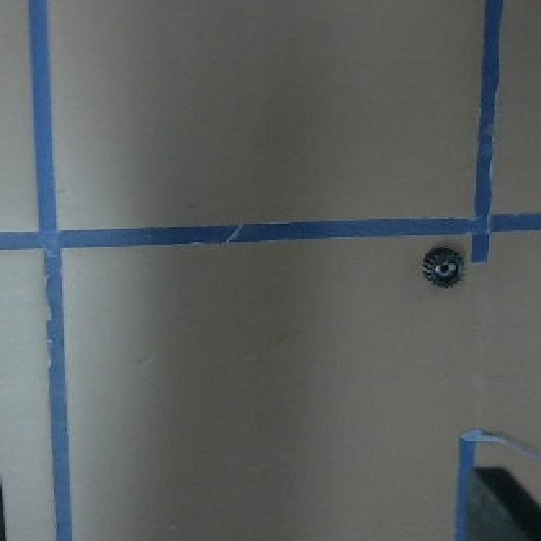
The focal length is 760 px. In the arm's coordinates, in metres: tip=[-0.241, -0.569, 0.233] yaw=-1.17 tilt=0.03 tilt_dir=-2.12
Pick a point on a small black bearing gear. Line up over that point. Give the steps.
Small black bearing gear: at (443, 263)
Going straight down, the gripper lands at: (186, 252)
Gap right in the image ≈ 0.144 m
Gap up in the image ≈ -0.008 m
Image right, in the arm's axes = (cos(yaw), sin(yaw)) = (cos(-1.17), sin(-1.17)) = (0.390, -0.921)
Image up, in the arm's axes = (-sin(yaw), cos(yaw)) = (0.921, 0.390)
Move = gap right · image right + gap up · image up = 0.144 · (0.390, -0.921) + (-0.008) · (0.921, 0.390) = (0.049, -0.136) m
New position = tip + move = (-0.241, -0.569) + (0.049, -0.136) = (-0.192, -0.705) m
Distance to move = √(0.049² + (-0.136)²) = 0.145 m
Lined up before moving (within 0.02 m)? 0.145 ≥ 0.02, so no
